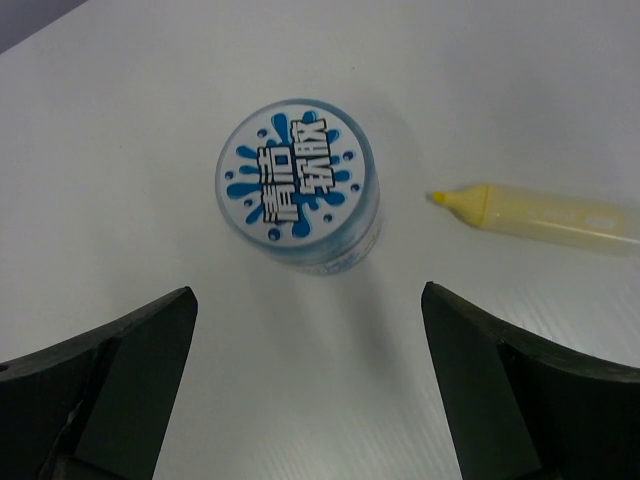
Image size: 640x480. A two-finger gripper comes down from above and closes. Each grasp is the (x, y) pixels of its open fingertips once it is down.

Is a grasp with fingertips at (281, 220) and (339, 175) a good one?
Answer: No

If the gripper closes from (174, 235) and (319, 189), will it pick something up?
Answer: No

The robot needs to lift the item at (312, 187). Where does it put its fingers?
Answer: [[233, 253], [388, 142]]

